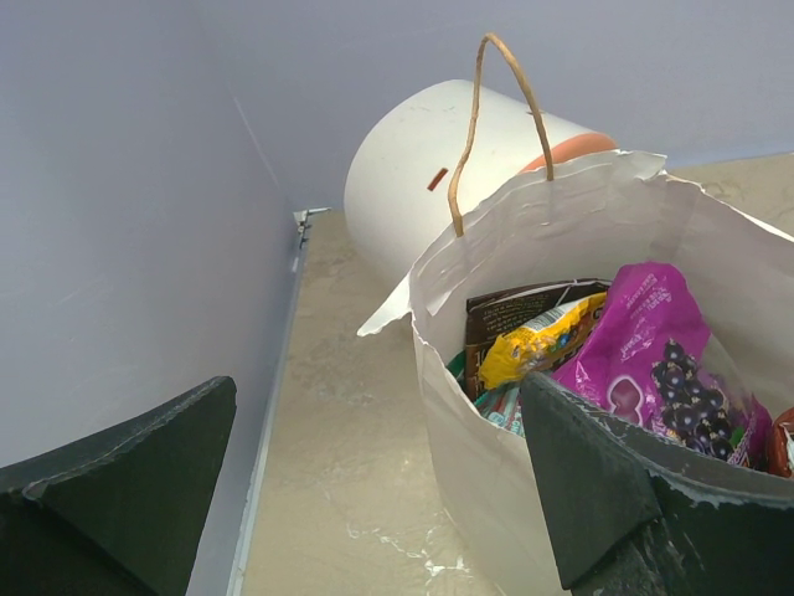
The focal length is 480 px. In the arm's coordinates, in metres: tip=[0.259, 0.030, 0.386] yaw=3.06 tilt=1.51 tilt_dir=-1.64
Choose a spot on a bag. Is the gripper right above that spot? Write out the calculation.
Bag: pixel (588, 216)
Spot straight below the gripper: (472, 581)
Offset right in the picture ≈ 0.118 m
Offset up in the picture ≈ 0.179 m
Picture right, in the arm's axes = (cos(yaw), sin(yaw)) = (cos(3.06), sin(3.06)) = (-0.997, 0.082)
Picture up, in the arm's axes = (-sin(yaw), cos(yaw)) = (-0.082, -0.997)
Move = offset right * picture right + offset up * picture up = 0.118 * (-0.997, 0.082) + 0.179 * (-0.082, -0.997) = (-0.132, -0.169) m
Target = tip + move = (0.259, 0.030) + (-0.132, -0.169) = (0.127, -0.139) m
Length of the move = sqrt((-0.132)^2 + (-0.169)^2) = 0.214 m
Lined up (within 0.02 m)? 0.214 >= 0.02, so no
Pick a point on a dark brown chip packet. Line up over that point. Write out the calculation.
Dark brown chip packet: pixel (498, 313)
Spot straight below the gripper: (472, 581)
Offset right in the picture ≈ 0.048 m
Offset up in the picture ≈ 0.137 m
Picture right, in the arm's axes = (cos(yaw), sin(yaw)) = (cos(3.06), sin(3.06)) = (-0.997, 0.082)
Picture up, in the arm's axes = (-sin(yaw), cos(yaw)) = (-0.082, -0.997)
Move = offset right * picture right + offset up * picture up = 0.048 * (-0.997, 0.082) + 0.137 * (-0.082, -0.997) = (-0.059, -0.133) m
Target = tip + move = (0.259, 0.030) + (-0.059, -0.133) = (0.200, -0.103) m
Length of the move = sqrt((-0.059)^2 + (-0.133)^2) = 0.145 m
Already lined up (within 0.02 m)? 0.145 >= 0.02, so no
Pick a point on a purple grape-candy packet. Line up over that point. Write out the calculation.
Purple grape-candy packet: pixel (638, 366)
Spot straight below the gripper: (472, 581)
Offset right in the picture ≈ 0.128 m
Offset up in the picture ≈ 0.081 m
Picture right, in the arm's axes = (cos(yaw), sin(yaw)) = (cos(3.06), sin(3.06)) = (-0.997, 0.082)
Picture up, in the arm's axes = (-sin(yaw), cos(yaw)) = (-0.082, -0.997)
Move = offset right * picture right + offset up * picture up = 0.128 * (-0.997, 0.082) + 0.081 * (-0.082, -0.997) = (-0.134, -0.070) m
Target = tip + move = (0.259, 0.030) + (-0.134, -0.070) = (0.125, -0.040) m
Length of the move = sqrt((-0.134)^2 + (-0.070)^2) = 0.151 m
Already lined up (within 0.02 m)? 0.151 >= 0.02, so no
